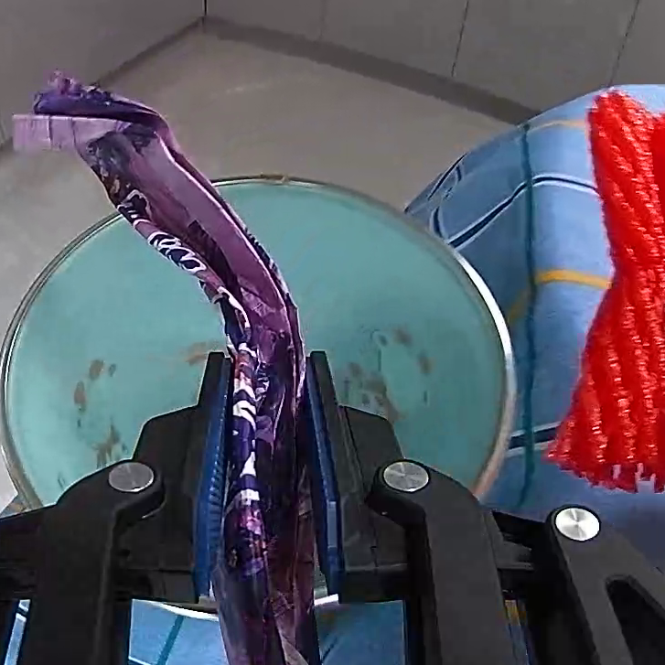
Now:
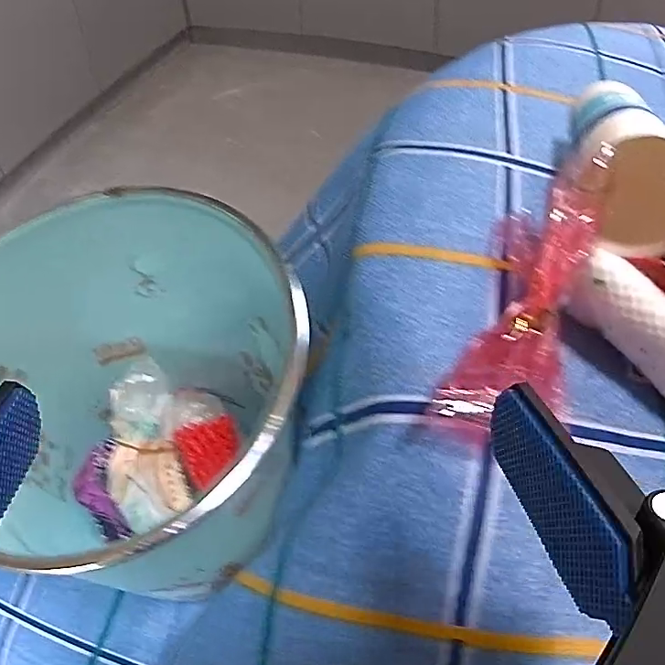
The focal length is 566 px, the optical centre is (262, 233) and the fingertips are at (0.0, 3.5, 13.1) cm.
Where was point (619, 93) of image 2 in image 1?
out of view
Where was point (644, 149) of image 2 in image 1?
out of view
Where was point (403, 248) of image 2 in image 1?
[586, 277]
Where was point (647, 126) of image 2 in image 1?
out of view
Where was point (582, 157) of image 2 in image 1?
out of view
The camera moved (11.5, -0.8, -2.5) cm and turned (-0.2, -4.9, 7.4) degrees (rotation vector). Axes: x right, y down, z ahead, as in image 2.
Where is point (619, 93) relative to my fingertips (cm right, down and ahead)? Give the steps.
In image 1: out of view, so can't triangulate
Depth by eye: about 24.4 cm
Right of the camera: about 18.5 cm
Down from the camera: about -7.2 cm
From the fingertips = (right, down, depth) - fingertips = (18.5, -7.2, 24.4) - (0.0, 3.5, 13.1) = (18.5, -10.7, 11.3) cm
Between the fingers? no
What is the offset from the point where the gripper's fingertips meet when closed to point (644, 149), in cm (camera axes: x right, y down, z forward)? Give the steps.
In image 1: out of view, so can't triangulate
Depth by eye: about 20.2 cm
Right of the camera: about 16.5 cm
Down from the camera: about -3.6 cm
From the fingertips = (right, down, depth) - fingertips = (16.5, -3.6, 20.2) - (0.0, 3.5, 13.1) = (16.5, -7.1, 7.1) cm
Between the fingers? no
